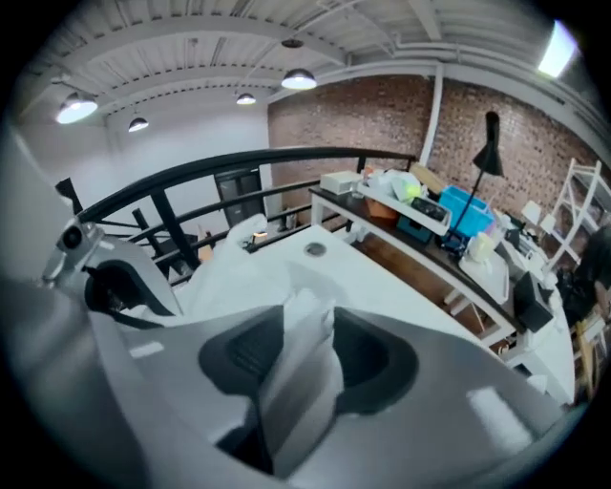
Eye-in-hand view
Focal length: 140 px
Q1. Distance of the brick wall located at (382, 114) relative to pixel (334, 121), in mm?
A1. 1174 millimeters

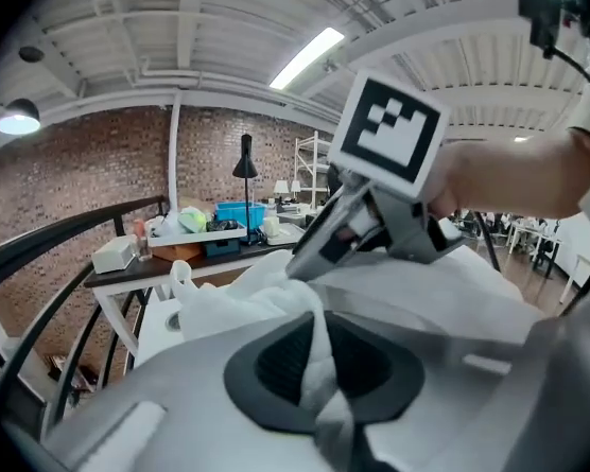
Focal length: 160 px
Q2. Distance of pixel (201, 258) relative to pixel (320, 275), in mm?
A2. 618 millimeters

